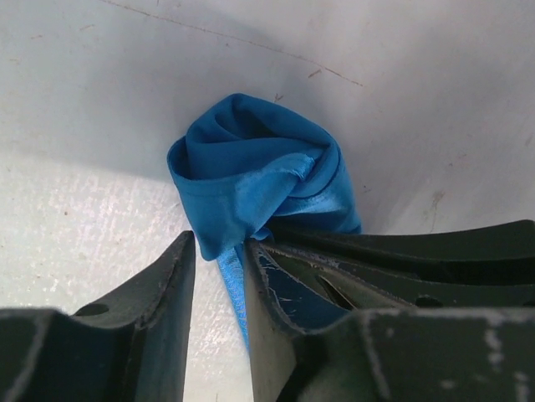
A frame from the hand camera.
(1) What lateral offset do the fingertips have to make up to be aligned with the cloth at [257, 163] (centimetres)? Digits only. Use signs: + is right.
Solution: +1.6
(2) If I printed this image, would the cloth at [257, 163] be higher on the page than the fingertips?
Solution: yes
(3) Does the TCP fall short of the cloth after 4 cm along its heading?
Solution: no
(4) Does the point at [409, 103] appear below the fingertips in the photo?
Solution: no
